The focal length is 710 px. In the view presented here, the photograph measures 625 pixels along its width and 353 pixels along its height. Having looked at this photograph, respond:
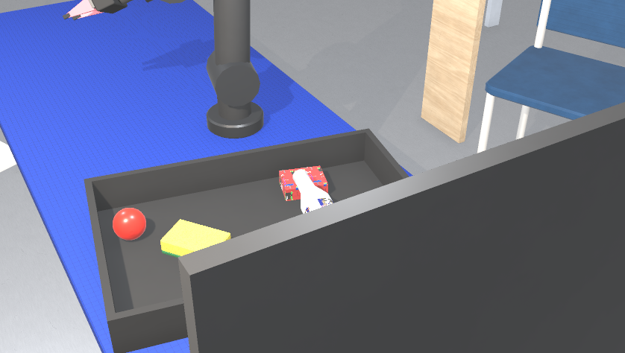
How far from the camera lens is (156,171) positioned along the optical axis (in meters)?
1.409

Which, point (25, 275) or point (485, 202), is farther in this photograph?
point (25, 275)

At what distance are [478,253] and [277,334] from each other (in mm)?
193

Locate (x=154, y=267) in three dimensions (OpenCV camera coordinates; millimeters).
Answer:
(-283, 163, 1275)

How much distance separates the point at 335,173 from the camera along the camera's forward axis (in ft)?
5.018

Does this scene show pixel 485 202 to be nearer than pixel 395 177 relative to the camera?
Yes

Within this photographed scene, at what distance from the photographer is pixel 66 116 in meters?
1.732

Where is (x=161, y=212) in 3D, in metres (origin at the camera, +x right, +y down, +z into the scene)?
(-0.299, 0.072, 1.411)

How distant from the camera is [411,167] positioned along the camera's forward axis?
107.12 inches

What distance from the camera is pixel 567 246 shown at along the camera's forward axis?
0.678 meters

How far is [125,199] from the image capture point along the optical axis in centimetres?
142.0

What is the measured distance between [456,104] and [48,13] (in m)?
1.527

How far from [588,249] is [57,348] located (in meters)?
1.640

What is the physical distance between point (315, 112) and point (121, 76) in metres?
0.554

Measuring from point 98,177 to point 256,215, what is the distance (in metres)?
0.316

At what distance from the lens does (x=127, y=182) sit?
4.595ft

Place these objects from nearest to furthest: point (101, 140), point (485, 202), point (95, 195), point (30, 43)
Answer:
point (485, 202) → point (95, 195) → point (101, 140) → point (30, 43)

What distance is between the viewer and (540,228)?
63.6cm

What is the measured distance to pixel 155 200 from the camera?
1443 mm

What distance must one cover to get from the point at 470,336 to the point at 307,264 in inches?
9.54

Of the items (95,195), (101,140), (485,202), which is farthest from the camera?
(101,140)

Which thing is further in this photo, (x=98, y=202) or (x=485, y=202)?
(x=98, y=202)

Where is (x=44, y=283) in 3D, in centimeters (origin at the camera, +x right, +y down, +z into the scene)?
(-81.8, 32.6, 217.4)
